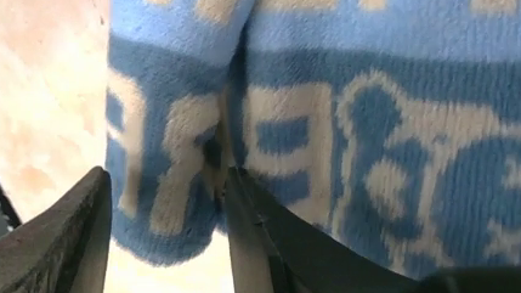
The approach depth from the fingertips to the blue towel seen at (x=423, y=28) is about 0.7cm.
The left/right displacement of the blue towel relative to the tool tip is 5.7cm right.
